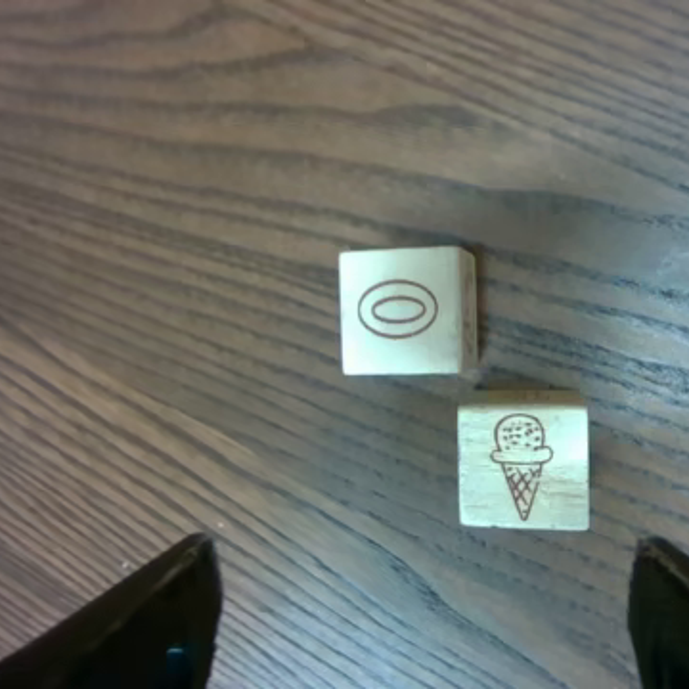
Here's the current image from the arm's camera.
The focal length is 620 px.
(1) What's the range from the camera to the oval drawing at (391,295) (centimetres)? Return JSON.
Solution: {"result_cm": 14.9}
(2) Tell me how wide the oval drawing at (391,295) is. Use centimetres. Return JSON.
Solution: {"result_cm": 1.9}
